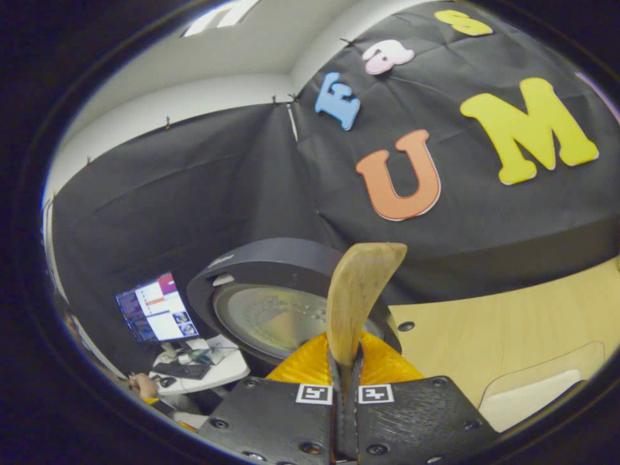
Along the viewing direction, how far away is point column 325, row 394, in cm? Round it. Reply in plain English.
Seen from the camera, point column 325, row 394 lies at a depth of 6 cm.
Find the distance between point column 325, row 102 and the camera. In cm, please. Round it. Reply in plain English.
The distance from the camera to point column 325, row 102 is 91 cm.
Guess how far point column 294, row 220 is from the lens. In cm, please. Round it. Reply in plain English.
From the viewpoint of this photo, point column 294, row 220 is 107 cm away.
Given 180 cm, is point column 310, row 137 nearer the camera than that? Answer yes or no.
Yes.
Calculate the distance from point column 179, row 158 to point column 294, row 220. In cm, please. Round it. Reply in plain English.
The distance separating point column 179, row 158 and point column 294, row 220 is roughly 78 cm.
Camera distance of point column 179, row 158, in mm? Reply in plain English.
In camera coordinates, point column 179, row 158 has a depth of 945 mm.
